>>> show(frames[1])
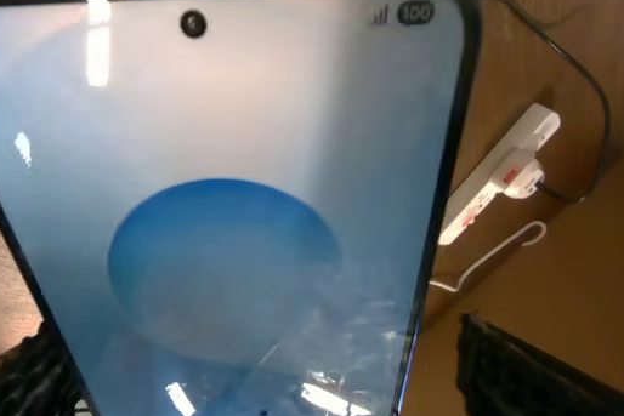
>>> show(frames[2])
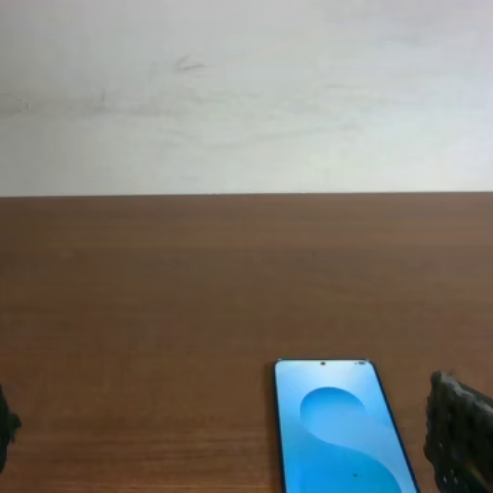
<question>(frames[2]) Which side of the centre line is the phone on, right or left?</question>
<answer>right</answer>
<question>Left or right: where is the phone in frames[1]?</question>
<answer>left</answer>
